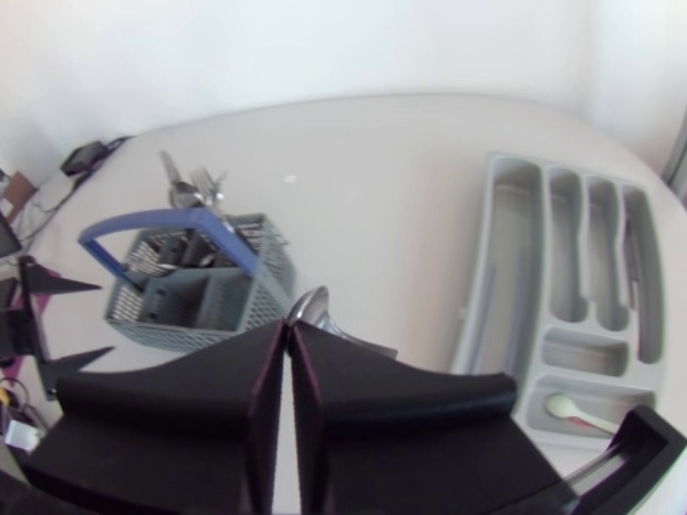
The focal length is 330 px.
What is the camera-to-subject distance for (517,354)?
1.052ft

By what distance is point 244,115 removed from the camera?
760mm

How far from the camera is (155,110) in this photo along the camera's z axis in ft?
2.674

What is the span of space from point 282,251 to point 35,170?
6.850ft

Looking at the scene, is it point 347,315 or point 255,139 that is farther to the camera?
point 255,139

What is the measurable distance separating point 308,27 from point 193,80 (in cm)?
36.3

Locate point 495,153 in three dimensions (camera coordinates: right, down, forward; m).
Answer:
(0.224, -0.143, 0.417)

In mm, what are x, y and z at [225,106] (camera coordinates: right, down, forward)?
(-313, -415, 779)

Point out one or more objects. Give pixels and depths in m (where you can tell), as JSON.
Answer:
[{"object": "grey plastic organizer tray", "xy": [498, 288], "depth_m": 0.376}, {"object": "cutlery basket", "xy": [192, 306]}]

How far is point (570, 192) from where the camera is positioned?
393mm

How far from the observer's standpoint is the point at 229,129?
738 mm

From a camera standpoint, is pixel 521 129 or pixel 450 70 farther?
pixel 450 70

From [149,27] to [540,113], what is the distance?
3.067 feet

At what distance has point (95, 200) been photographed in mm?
749

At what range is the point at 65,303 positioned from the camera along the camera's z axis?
543 millimetres

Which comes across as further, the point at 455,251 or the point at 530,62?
the point at 530,62

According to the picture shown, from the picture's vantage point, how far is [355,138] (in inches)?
23.45

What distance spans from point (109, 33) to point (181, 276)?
805mm
